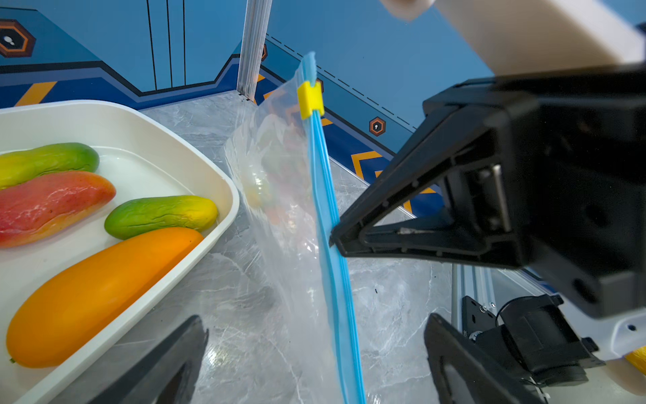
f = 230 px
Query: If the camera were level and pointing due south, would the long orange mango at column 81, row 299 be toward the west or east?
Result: East.
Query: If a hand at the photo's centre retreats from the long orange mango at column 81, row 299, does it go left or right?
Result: Right.
